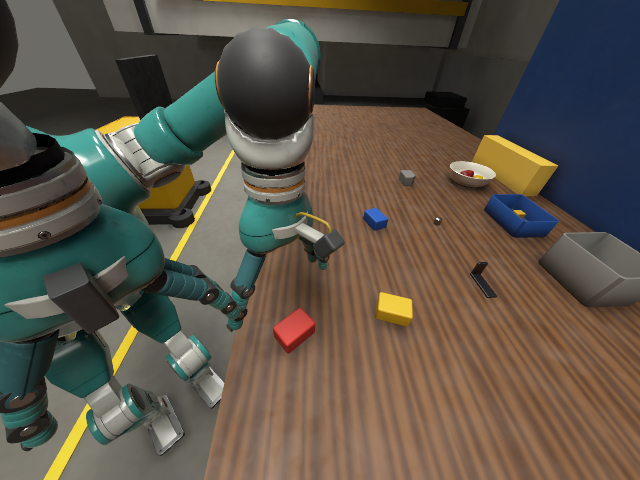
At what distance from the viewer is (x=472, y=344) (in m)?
0.41

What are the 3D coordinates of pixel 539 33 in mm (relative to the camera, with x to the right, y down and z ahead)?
(2764, -2601, 2980)

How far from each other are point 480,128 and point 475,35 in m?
1.69

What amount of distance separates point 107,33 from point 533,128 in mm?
7415

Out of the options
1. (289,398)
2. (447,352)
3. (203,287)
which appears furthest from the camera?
(447,352)

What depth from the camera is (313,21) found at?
2880 mm

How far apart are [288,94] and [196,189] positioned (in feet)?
7.97

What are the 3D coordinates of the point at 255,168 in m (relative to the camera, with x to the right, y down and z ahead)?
(-0.055, -0.061, 0.201)

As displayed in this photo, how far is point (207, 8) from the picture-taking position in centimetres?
274.4

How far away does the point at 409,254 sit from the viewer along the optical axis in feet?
1.87

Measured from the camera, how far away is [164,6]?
106.66 inches

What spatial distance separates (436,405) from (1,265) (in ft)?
1.46

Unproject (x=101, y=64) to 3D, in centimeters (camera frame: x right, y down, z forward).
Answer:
(-468.5, -376.3, 507.3)

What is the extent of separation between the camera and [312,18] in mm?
2862

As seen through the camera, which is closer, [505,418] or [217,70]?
[217,70]

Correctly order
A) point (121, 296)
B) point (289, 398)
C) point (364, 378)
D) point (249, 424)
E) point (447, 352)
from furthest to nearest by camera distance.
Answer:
point (447, 352), point (364, 378), point (289, 398), point (249, 424), point (121, 296)

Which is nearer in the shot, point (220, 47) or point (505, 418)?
point (505, 418)

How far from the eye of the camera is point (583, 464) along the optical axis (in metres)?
0.29

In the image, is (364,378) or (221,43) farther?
(221,43)

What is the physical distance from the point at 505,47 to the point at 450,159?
406.9 centimetres

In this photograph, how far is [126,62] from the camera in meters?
1.36

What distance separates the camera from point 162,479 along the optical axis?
859 millimetres

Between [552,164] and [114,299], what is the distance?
3.588ft
